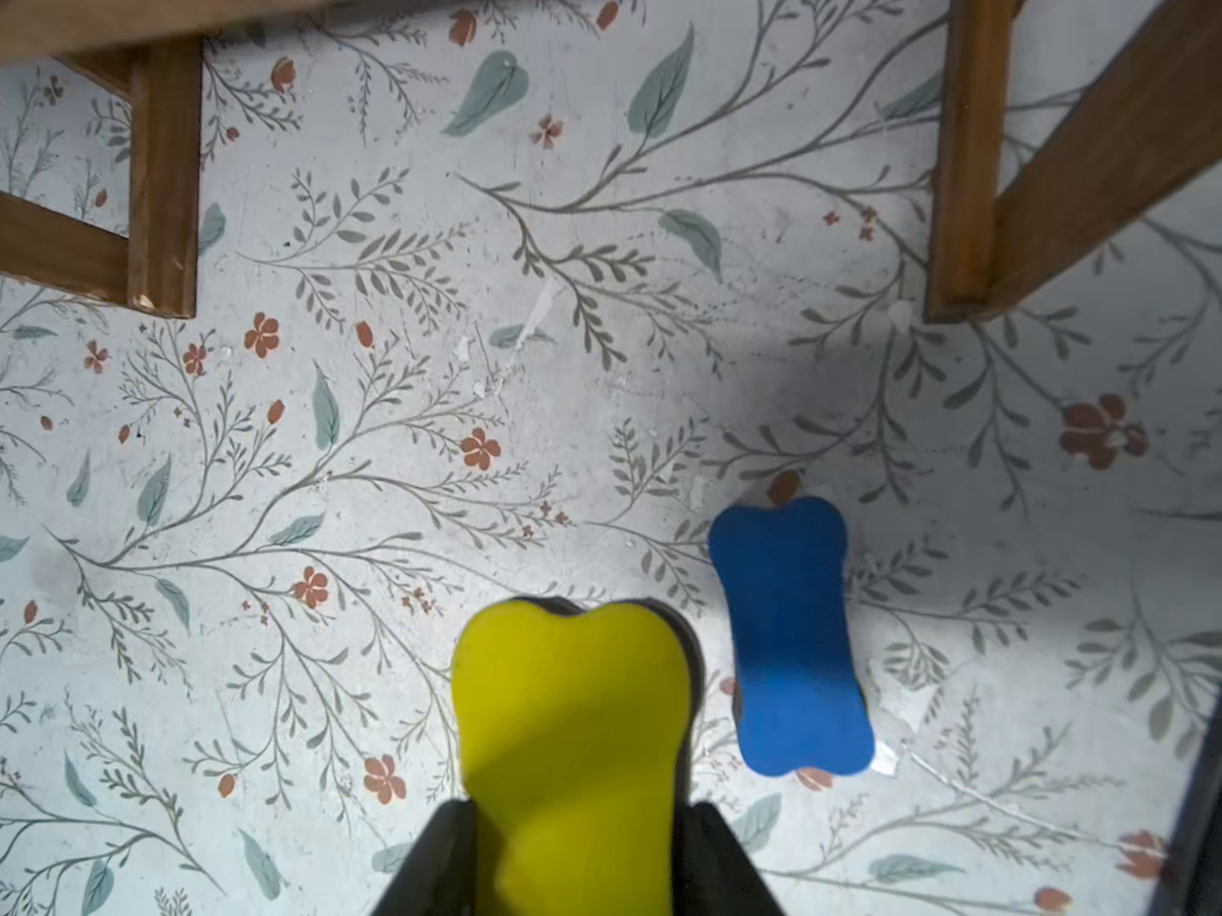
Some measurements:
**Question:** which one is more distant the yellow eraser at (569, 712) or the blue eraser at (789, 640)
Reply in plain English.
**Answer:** The blue eraser lies farther out.

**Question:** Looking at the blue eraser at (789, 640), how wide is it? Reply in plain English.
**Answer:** It measures about 0.030 meters.

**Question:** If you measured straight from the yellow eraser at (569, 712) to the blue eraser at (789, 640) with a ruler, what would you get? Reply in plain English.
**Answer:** 0.089 meters

